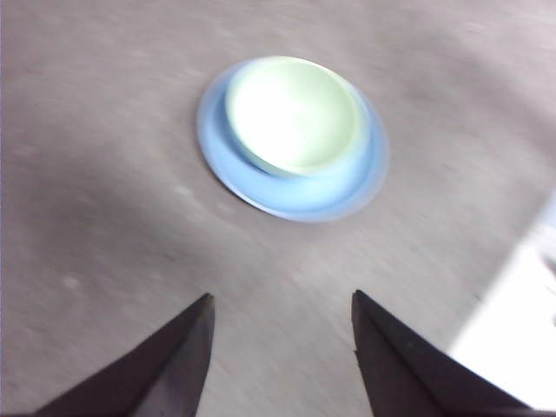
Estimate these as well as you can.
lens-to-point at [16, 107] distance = 0.383 metres
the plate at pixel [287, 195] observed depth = 0.416 metres
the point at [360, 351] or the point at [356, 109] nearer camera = the point at [360, 351]
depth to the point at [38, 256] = 0.337 metres
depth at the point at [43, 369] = 0.308 metres
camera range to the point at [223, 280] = 0.370 metres
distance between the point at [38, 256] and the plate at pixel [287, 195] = 0.232 metres
